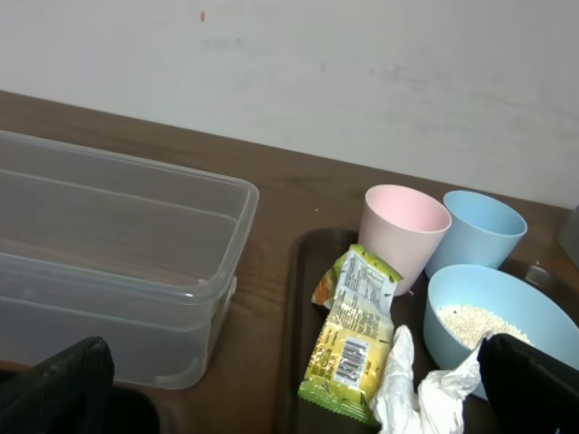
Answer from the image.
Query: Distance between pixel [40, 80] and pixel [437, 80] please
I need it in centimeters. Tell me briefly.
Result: Somewhere around 59.9 centimetres.
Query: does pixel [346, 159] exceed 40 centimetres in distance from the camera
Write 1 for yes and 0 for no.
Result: 1
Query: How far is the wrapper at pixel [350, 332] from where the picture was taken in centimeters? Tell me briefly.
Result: About 27.6 centimetres.
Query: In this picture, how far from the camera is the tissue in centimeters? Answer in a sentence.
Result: It's roughly 23.4 centimetres from the lens.
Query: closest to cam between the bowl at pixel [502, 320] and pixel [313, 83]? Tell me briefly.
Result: Closer: the bowl at pixel [502, 320]
